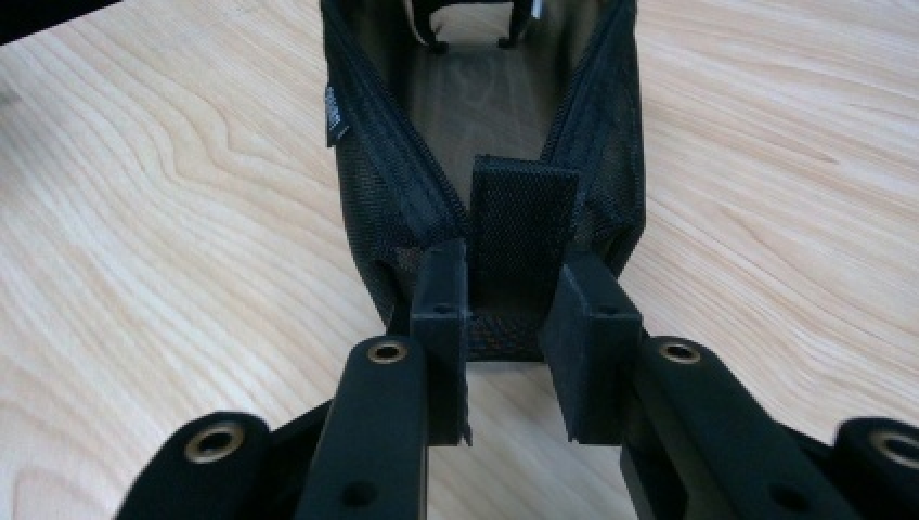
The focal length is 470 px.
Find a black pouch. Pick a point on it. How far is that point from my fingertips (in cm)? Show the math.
Where the fingertips would meet: pixel (496, 287), depth ≈ 11.2 cm
Black pouch: pixel (486, 131), depth ≈ 21.6 cm
Forward = object depth − fingertip depth = 21.6 − 11.2 = 10.4 cm
Right of the fingertips ≈ 0.4 cm
Down from the fingertips ≈ -6.5 cm
Straight-line distance = √(forward² + right² + down²) = √(10.4² + 0.4² + (-6.5)²) = 12.3 cm
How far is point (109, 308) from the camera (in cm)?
16.8
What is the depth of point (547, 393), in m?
0.144
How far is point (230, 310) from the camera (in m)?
0.166
